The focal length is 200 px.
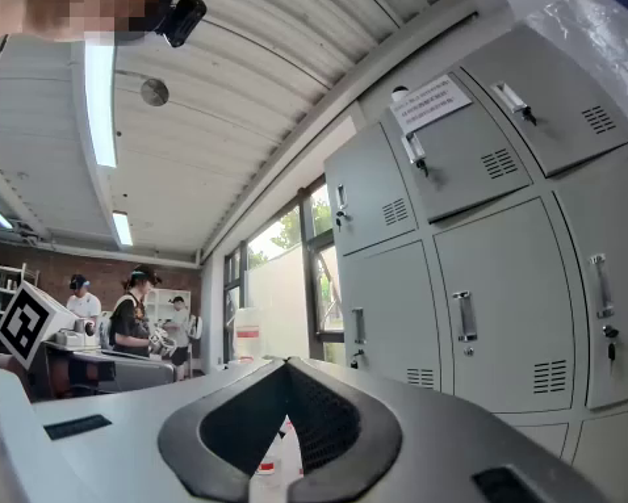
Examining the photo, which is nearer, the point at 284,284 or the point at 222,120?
the point at 222,120

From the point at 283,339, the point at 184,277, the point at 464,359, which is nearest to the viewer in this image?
the point at 464,359

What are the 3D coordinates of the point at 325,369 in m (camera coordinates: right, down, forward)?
(0.007, 0.060, 0.091)

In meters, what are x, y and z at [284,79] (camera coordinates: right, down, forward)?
(-0.199, -1.348, 1.271)

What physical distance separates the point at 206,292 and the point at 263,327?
275.8 centimetres

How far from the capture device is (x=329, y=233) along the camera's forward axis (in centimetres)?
177.1

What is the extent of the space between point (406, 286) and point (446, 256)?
0.123 m

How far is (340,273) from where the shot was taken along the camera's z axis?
66.6 centimetres

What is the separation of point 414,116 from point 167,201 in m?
3.052

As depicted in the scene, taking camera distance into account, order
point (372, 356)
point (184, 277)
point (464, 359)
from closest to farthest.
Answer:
point (464, 359)
point (372, 356)
point (184, 277)

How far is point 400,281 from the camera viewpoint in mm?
505

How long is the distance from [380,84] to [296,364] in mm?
1739

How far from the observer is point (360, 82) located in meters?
1.184

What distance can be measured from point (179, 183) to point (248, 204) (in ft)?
3.085

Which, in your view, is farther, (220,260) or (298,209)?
(220,260)

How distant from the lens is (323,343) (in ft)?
5.454

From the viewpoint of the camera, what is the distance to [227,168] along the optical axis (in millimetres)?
2074

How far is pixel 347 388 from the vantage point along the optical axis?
73 millimetres

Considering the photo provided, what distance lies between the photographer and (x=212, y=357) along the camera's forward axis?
10.747ft

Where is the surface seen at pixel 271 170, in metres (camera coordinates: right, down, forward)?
(-0.438, -0.863, 1.982)

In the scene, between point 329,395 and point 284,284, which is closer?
point 329,395

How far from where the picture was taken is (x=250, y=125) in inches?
63.91

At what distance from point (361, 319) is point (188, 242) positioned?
419.8 centimetres
